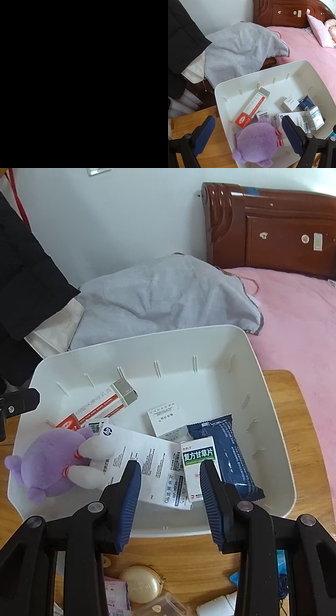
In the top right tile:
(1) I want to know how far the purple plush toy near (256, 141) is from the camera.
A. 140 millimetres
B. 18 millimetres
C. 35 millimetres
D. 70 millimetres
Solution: A
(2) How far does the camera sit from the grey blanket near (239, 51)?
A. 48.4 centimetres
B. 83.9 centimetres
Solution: A
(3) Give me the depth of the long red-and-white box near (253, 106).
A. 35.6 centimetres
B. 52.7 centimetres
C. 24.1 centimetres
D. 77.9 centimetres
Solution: C
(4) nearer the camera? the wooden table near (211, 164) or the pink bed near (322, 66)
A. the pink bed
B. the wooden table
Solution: B
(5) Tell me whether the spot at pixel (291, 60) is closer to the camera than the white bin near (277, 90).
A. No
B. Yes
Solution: A
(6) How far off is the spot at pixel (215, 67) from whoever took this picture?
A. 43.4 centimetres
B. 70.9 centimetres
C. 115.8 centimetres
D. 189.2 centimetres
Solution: A
